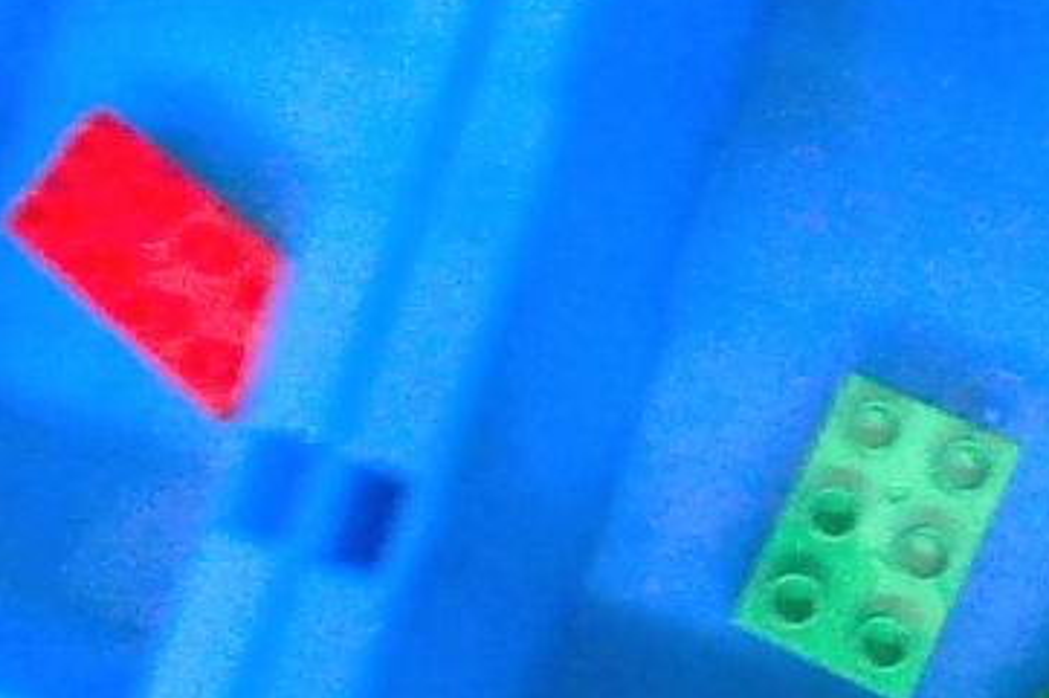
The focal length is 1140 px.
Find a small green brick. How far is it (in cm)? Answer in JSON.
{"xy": [896, 493], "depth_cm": 18.9}
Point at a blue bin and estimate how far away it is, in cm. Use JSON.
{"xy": [659, 82], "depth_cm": 15.9}
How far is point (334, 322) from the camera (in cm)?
11.7
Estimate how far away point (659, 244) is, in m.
0.193
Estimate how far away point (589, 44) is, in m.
0.122
